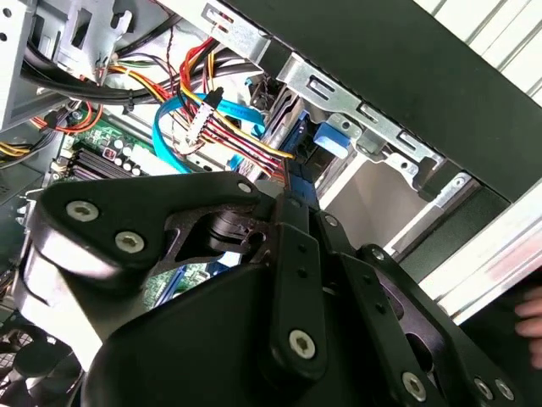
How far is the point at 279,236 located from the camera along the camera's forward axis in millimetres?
95

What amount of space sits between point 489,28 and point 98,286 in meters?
0.338

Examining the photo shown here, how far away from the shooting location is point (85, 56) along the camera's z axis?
0.767 ft

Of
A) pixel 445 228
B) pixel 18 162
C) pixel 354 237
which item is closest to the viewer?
pixel 445 228

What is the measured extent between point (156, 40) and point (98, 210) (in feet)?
0.824

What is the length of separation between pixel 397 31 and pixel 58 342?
411mm

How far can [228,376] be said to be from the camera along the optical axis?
0.060 m

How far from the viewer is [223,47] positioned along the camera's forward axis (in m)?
0.222

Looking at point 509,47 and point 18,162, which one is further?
point 18,162

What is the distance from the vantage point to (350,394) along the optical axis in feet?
0.220

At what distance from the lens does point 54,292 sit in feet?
0.228

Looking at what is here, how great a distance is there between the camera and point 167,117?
0.307m

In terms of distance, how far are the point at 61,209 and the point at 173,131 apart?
0.252m

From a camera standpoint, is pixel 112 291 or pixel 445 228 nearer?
pixel 112 291

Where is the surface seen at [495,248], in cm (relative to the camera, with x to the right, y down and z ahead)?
(25.8, 5.4, 37.8)

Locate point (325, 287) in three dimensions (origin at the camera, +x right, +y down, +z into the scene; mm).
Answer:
(17, 26, 103)

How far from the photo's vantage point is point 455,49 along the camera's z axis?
12.3 centimetres

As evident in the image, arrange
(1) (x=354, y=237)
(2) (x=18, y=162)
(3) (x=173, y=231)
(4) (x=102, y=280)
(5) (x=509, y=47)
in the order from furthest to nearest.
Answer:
(2) (x=18, y=162)
(5) (x=509, y=47)
(1) (x=354, y=237)
(3) (x=173, y=231)
(4) (x=102, y=280)

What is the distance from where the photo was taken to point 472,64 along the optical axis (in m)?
0.125

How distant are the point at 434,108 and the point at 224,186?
3.55 inches

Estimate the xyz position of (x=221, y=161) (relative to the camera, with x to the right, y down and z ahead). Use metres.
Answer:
(-0.047, -0.039, 0.327)

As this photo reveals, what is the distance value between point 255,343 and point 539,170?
0.148m

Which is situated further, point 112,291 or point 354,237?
point 354,237
